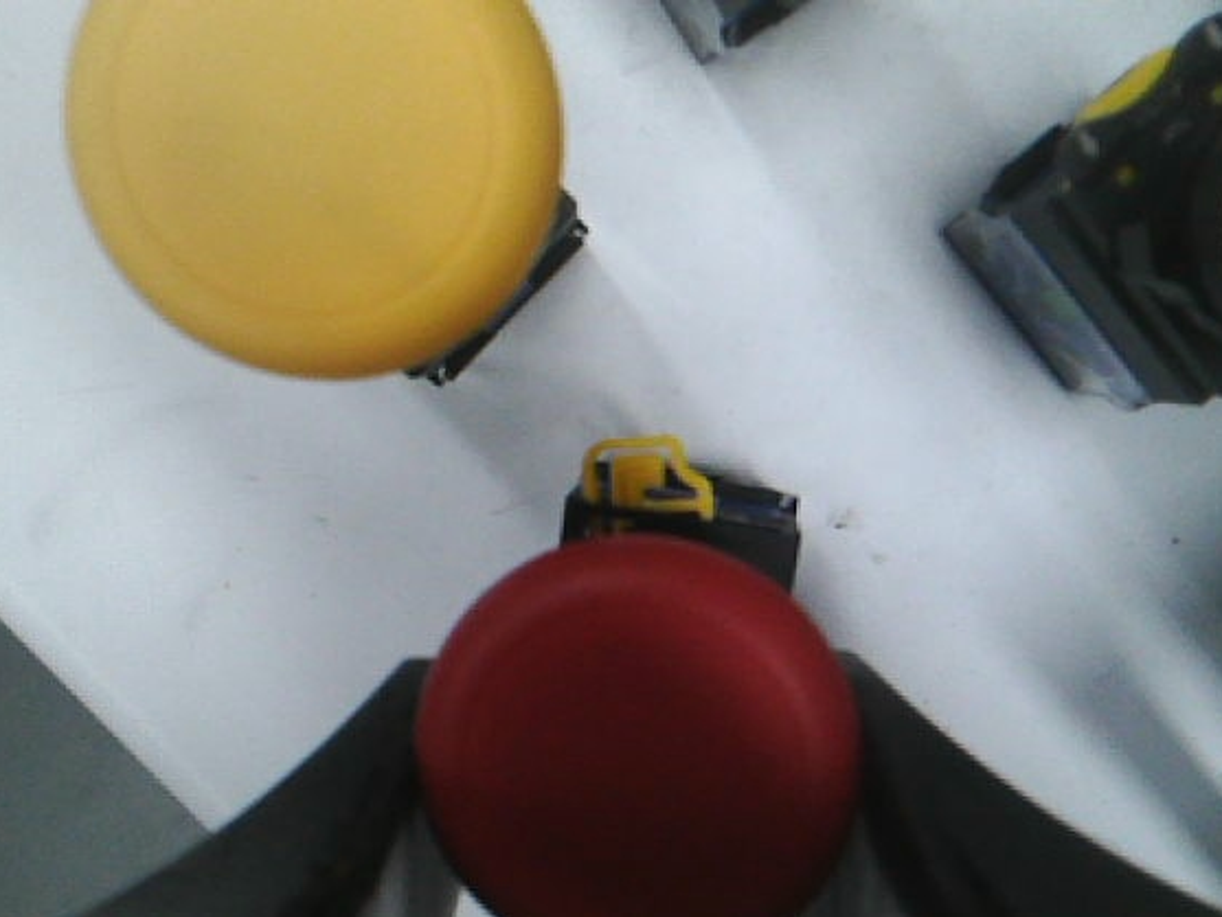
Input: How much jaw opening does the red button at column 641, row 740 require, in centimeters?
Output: 3.9 centimeters.
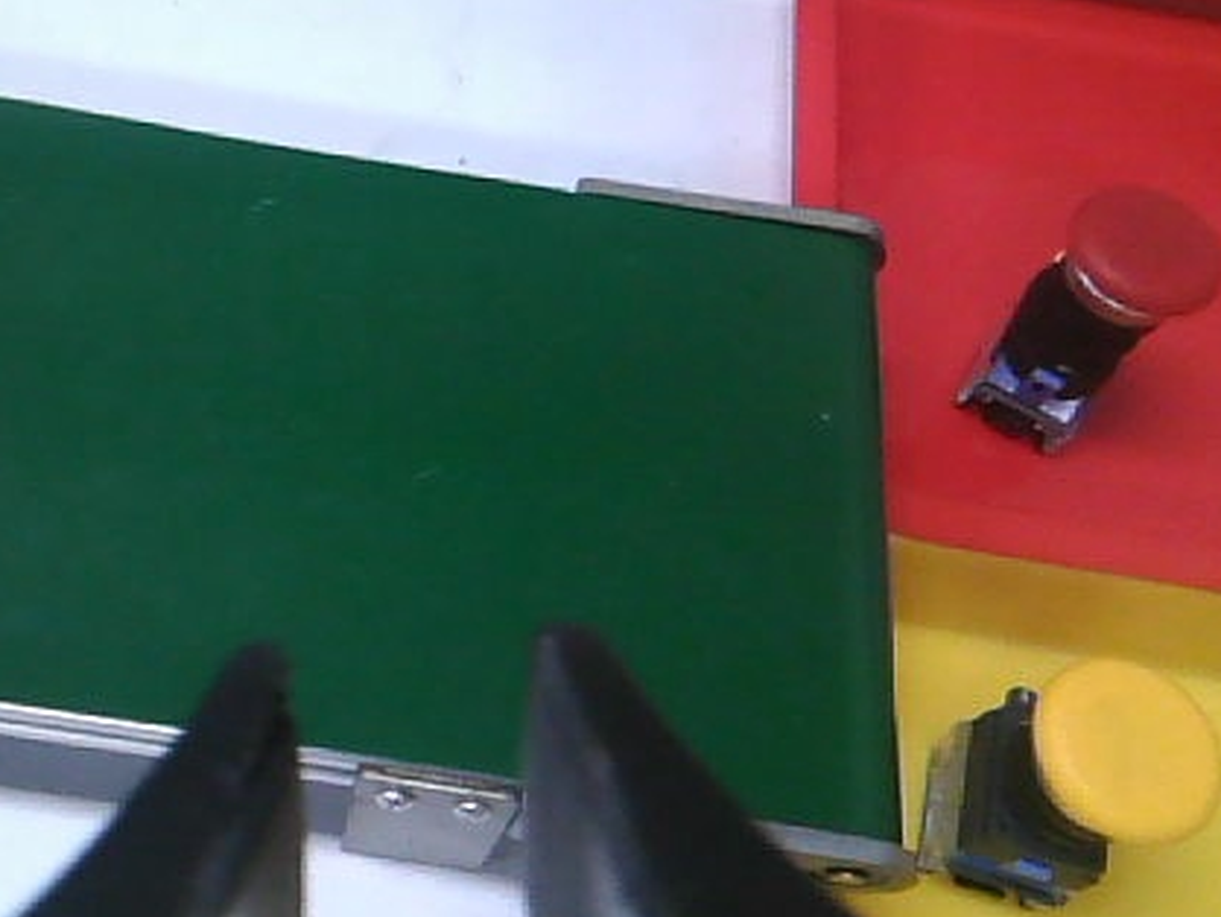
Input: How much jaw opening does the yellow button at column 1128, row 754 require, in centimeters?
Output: 3.7 centimeters.
